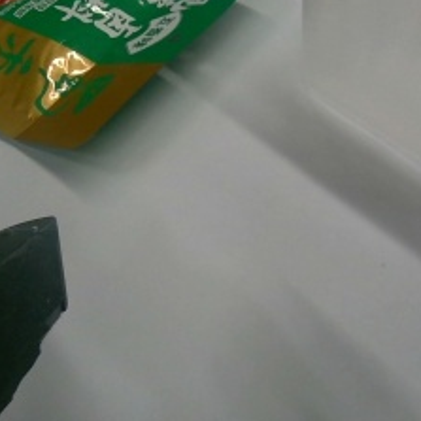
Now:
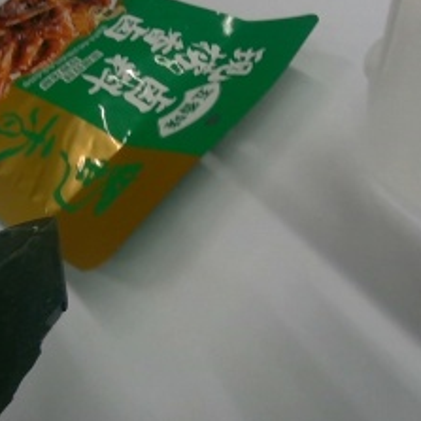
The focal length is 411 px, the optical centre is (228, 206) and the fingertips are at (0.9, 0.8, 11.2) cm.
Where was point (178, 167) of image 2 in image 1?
[145, 75]
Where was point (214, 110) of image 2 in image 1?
[175, 32]
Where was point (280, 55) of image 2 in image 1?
out of view
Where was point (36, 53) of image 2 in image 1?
out of view
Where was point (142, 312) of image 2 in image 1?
[117, 188]
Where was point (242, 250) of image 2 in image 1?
[202, 143]
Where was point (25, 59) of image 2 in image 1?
out of view
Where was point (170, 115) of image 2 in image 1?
[137, 38]
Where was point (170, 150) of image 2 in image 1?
[138, 62]
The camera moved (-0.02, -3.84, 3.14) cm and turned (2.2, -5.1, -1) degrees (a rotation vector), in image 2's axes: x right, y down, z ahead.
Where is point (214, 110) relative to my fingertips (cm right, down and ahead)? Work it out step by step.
Match in image 1: (175, 32)
Lens distortion: small
Corrected for the turn = (175, 32) rotated by (-2.2, 5.1, 1) degrees = (215, 51)
Disparity in y = 51 - 110 = -59 px
Pixels from centre = 51 - 206 = -155 px
Depth = (focal length * move down - pixels from centre * move ahead) / disparity = (411 * (-3.84) - (-155) * 3.14) / (-59) = (-1578.24 - (-486.7)) / (-59) = -1091.54 / (-59) = 18.5 cm
Right of the camera = (x - centre x) * depth / focal length = (214 - 228) * 18.5 / 411 = -0.6 cm
Down from the camera = (y - centre y) * depth / focal length = (110 - 206) * 18.5 / 411 = -4.3 cm
Offset = (right, down, depth) - fingertips = (-0.6, -4.3, 18.5) - (0.9, 0.8, 11.2) = (-1.5, -5.1, 7.3) cm
Between the fingers? no
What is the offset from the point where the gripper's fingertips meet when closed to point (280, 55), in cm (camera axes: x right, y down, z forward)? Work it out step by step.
Match in image 1: out of view, so can't triangulate
Depth ~ 19.4 cm
Right of the camera = (x - centre x) * depth / focal length = (280 - 228) * 19.4 / 411 = 2.5 cm
Down from the camera = (y - centre y) * depth / focal length = (55 - 206) * 19.4 / 411 = -7.1 cm
Offset = (right, down, depth) - fingertips = (2.5, -7.1, 19.4) - (0.9, 0.8, 11.2) = (1.6, -7.9, 8.2) cm
Between the fingers? no
